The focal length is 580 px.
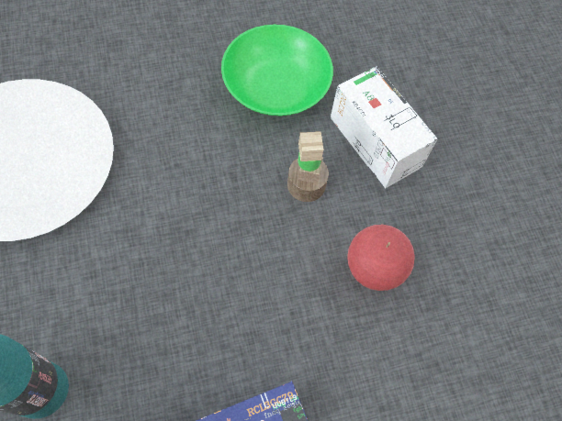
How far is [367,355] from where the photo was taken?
2.173ft

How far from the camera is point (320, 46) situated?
2.626 ft

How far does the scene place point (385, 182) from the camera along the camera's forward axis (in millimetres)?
742

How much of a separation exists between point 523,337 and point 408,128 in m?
0.283

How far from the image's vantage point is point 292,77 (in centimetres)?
81.5

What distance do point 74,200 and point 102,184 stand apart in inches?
1.47

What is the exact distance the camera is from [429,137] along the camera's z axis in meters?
0.703

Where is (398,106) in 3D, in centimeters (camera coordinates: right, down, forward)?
(14.5, -12.8, 71.9)

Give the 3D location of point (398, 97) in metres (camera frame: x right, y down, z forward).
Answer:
(0.146, -0.141, 0.725)

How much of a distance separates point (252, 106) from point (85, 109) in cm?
21.8

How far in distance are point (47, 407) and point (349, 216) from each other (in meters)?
0.403

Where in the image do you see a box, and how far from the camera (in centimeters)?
[381, 127], 70.6 centimeters

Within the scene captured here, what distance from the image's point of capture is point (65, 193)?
2.360 feet

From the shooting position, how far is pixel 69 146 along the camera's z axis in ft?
2.471

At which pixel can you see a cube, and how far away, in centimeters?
(310, 146), 65.2 centimeters

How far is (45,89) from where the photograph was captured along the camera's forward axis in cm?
77.7

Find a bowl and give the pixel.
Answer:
[276,70]
